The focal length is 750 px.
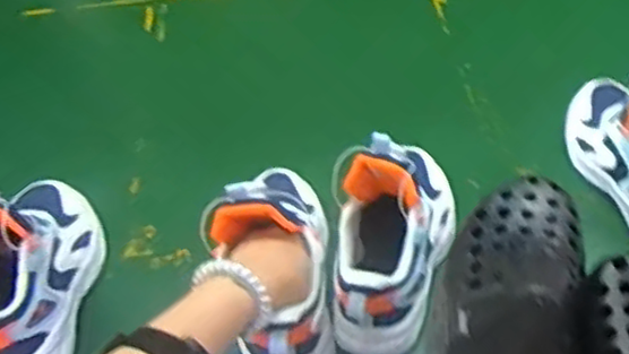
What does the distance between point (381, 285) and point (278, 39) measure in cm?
55.9

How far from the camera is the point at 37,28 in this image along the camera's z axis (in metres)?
1.027

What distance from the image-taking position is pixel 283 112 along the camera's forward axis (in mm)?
1068

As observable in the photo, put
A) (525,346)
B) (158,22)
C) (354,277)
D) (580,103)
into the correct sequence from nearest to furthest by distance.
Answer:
1. (525,346)
2. (354,277)
3. (580,103)
4. (158,22)

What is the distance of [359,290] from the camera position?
1.882 feet

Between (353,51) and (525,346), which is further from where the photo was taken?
(353,51)

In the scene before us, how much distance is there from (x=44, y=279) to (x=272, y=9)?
0.524 meters

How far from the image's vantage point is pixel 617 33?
101.7 cm

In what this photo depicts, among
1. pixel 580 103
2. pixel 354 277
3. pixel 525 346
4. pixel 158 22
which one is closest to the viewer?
pixel 525 346

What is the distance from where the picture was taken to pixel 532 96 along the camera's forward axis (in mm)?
1059

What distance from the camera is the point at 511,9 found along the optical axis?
1038 millimetres

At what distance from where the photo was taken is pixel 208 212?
1.983 ft

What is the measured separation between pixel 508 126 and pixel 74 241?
61.1 centimetres

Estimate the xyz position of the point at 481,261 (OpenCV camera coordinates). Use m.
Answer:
(0.092, 0.047, 0.408)

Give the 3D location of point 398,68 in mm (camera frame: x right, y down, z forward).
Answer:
(120, -153, 1063)

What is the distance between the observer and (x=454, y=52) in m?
1.055

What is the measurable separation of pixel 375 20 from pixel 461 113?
176 millimetres

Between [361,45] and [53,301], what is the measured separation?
0.569 metres

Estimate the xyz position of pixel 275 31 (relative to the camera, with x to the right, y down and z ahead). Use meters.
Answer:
(-0.051, -0.199, 1.052)

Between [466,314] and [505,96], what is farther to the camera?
[505,96]

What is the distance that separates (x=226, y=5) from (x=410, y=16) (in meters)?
0.248

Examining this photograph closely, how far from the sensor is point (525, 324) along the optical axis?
1.192 feet

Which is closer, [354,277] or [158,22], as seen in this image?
[354,277]
